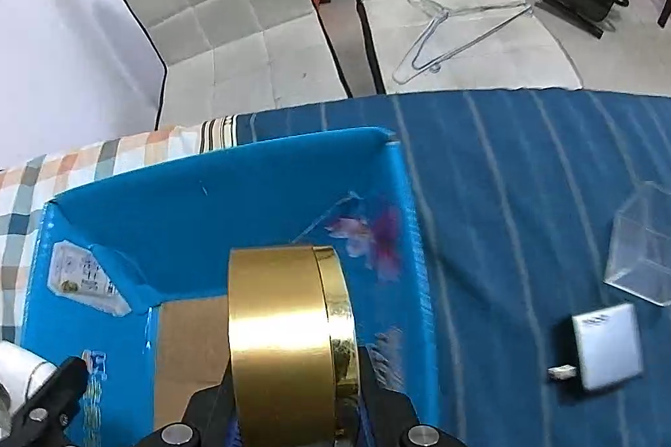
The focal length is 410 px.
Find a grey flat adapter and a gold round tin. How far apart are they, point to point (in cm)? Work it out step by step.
Grey flat adapter: pixel (606, 346), depth ≈ 20.9 cm
Gold round tin: pixel (288, 346), depth ≈ 9.4 cm
Gap across the image ≈ 21.4 cm
Depth gap = 20.9 - 9.4 = 11.5 cm
Straight-line distance = √(gap across the image² + depth gap²) = √(21.4² + 11.5²) = 24.3 cm
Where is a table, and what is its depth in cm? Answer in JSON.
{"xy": [531, 174], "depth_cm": 28.3}
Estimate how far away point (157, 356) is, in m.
0.315
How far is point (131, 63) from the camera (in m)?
0.999
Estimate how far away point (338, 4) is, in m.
1.378
